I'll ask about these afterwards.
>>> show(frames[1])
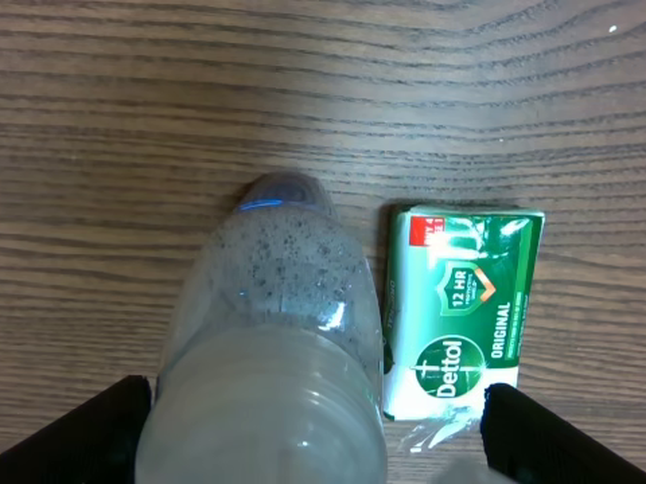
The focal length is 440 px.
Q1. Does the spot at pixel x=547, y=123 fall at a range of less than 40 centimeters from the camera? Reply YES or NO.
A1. YES

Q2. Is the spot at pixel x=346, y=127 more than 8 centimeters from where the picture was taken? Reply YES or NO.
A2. YES

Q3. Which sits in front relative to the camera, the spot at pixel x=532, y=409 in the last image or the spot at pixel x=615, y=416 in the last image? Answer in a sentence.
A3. Between the spot at pixel x=532, y=409 in the last image and the spot at pixel x=615, y=416 in the last image, the lens is nearest to the spot at pixel x=532, y=409 in the last image.

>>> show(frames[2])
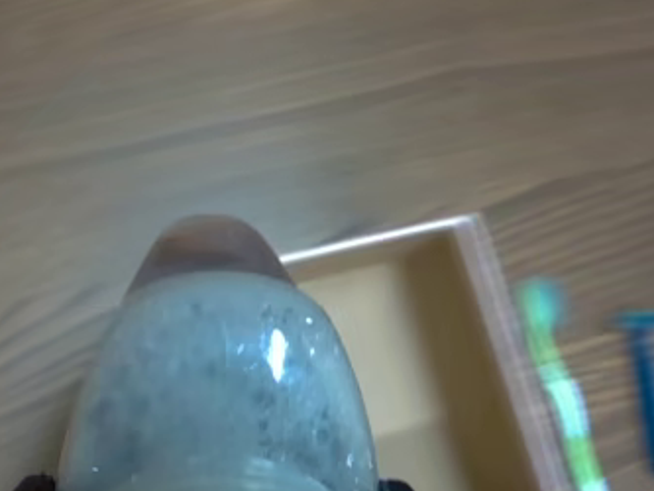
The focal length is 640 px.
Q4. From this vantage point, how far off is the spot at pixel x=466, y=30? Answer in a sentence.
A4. The z-distance from the camera to the spot at pixel x=466, y=30 is 52.7 centimeters.

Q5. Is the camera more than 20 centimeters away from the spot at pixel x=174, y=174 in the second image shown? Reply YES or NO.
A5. YES

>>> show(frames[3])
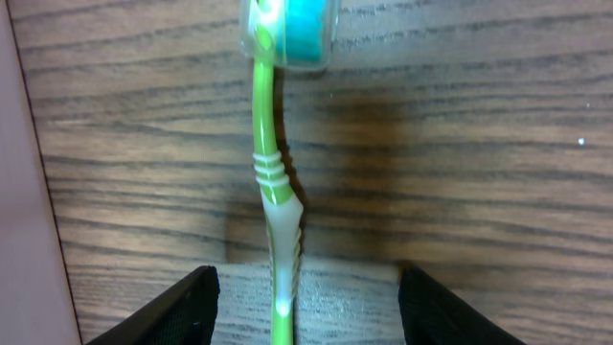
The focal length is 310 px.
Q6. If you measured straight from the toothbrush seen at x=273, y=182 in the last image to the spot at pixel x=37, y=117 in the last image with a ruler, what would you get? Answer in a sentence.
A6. The toothbrush seen at x=273, y=182 in the last image and the spot at pixel x=37, y=117 in the last image are 8.4 centimeters apart.

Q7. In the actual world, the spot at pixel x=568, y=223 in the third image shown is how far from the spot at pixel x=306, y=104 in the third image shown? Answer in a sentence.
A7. The actual distance between the spot at pixel x=568, y=223 in the third image shown and the spot at pixel x=306, y=104 in the third image shown is close to 8.6 centimeters.

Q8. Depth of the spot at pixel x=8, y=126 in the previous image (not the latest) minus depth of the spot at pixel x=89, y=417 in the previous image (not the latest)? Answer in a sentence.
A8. The depth gap between the spot at pixel x=89, y=417 in the previous image (not the latest) and the farther spot at pixel x=8, y=126 in the previous image (not the latest) is 32.0 centimeters.

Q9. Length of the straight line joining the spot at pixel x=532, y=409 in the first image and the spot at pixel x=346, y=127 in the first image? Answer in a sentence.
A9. The spot at pixel x=346, y=127 in the first image lies at a distance from the spot at pixel x=532, y=409 in the first image of about 12.7 centimeters.

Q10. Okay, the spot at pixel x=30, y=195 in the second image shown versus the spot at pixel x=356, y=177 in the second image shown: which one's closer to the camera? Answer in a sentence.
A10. When the spot at pixel x=30, y=195 in the second image shown and the spot at pixel x=356, y=177 in the second image shown are compared by distance to the camera, the closer is the spot at pixel x=30, y=195 in the second image shown.

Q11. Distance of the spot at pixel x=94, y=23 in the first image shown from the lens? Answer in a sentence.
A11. The spot at pixel x=94, y=23 in the first image shown has a depth from the camera of 16.3 centimeters.

